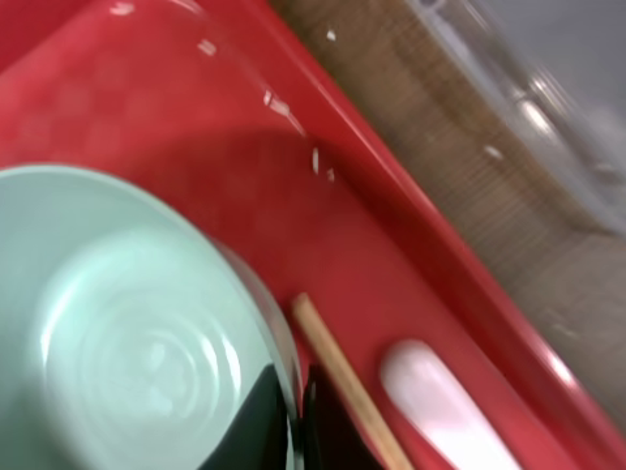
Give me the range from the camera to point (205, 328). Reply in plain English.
Point (205, 328) sits 14.4 cm from the camera.
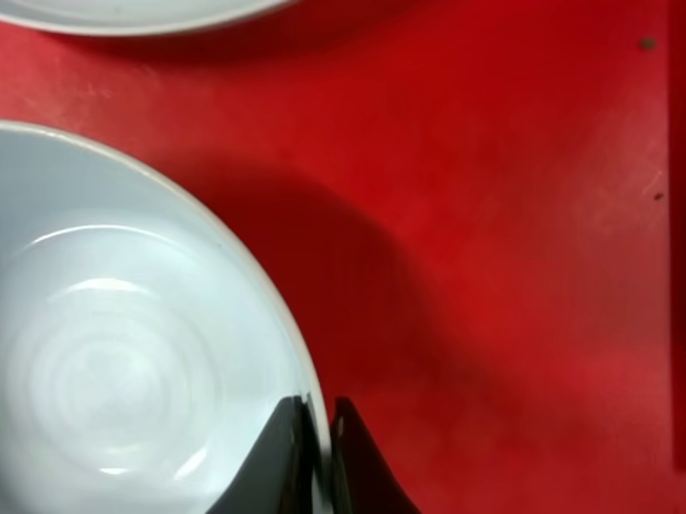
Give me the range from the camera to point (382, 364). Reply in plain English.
Point (382, 364) sits 12.4 cm from the camera.
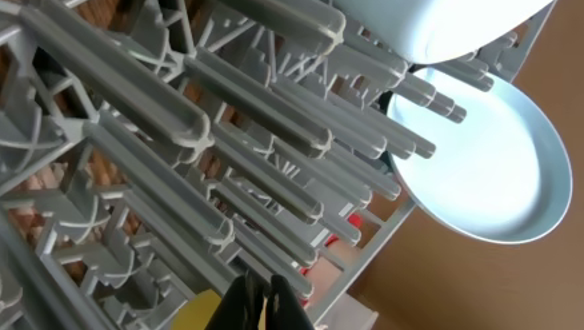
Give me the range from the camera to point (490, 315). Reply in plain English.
Point (490, 315) sits 95.4 cm from the camera.
